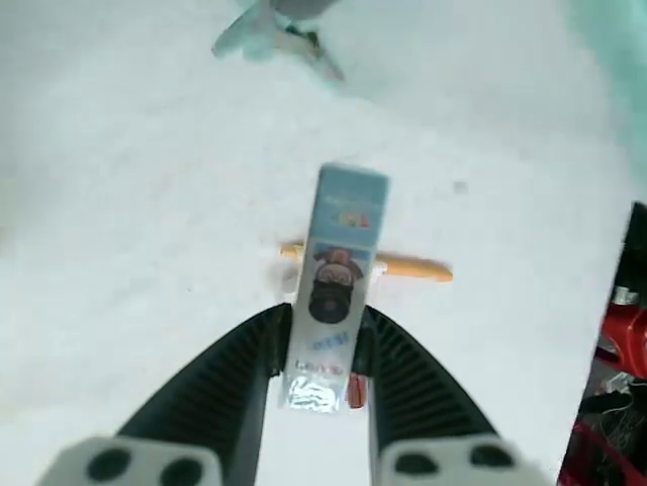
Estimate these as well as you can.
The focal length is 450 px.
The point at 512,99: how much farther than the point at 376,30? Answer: 2.7 inches
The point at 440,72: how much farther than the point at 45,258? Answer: 2.9 inches
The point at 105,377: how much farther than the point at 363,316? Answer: 5.8 inches
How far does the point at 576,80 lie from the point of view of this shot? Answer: 14.7 inches
